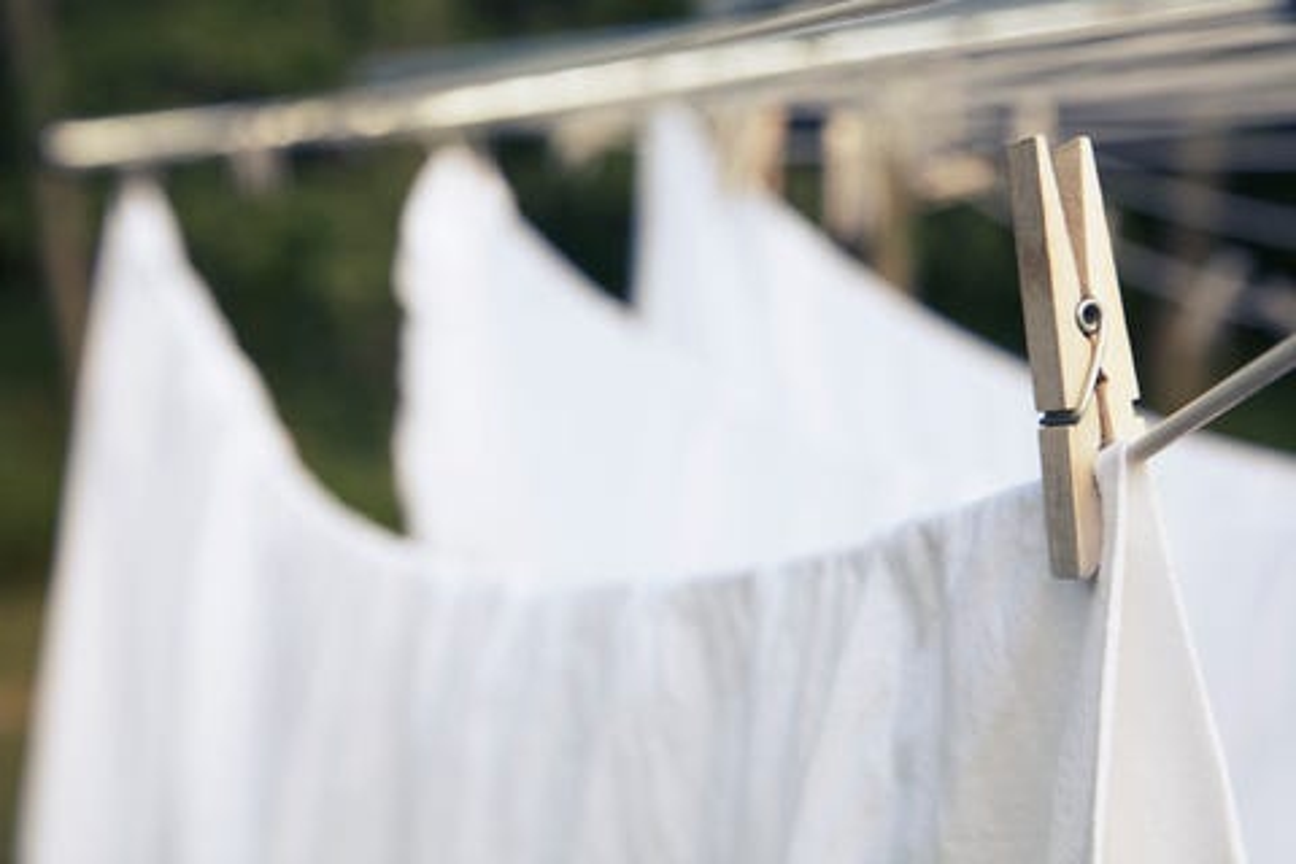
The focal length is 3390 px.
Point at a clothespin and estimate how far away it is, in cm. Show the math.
Location: (1073, 336)
Endpoints: (1040, 136), (1089, 573)
Size in the image = √((1089 - 1040)² + (573 - 136)²) = 440 px
Real size ≈ 7.7 cm
Distance = focal length × real size / size in the image = 3390 × 7.7 / 440 = 59.3 cm
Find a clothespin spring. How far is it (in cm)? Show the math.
Location: (1094, 365)
Endpoints: (1067, 425), (1097, 301)
Size in the image = √((1097 - 1067)² + (425 - 301)²) = 128 px
Real size ≈ 2.2 cm
Distance = focal length × real size / size in the image = 3390 × 2.2 / 128 = 58.3 cm
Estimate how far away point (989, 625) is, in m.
0.62
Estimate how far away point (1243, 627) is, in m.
0.86
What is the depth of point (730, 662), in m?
0.73
